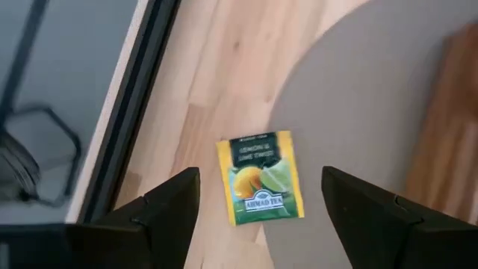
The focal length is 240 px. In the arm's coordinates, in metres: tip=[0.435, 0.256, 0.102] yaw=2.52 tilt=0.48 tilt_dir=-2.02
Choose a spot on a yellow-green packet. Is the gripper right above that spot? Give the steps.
Yellow-green packet: at (256, 156)
Where the gripper would land: (263, 173)
Error right in the picture ≈ -0.007 m
Error up in the picture ≈ 0.015 m
Picture right, in the arm's axes = (cos(yaw), sin(yaw)) = (cos(2.52), sin(2.52)) = (-0.813, 0.582)
Picture up, in the arm's axes = (-sin(yaw), cos(yaw)) = (-0.582, -0.813)
Move = error right × picture right + error up × picture up = -0.007 × (-0.813, 0.582) + 0.015 × (-0.582, -0.813) = (-0.003, -0.016) m
New position = tip + move = (0.435, 0.256) + (-0.003, -0.016) = (0.432, 0.240) m
Length of the move = √((-0.003)² + (-0.016)²) = 0.016 m
Lined up (within 0.02 m)? 0.016 < 0.02, so yes
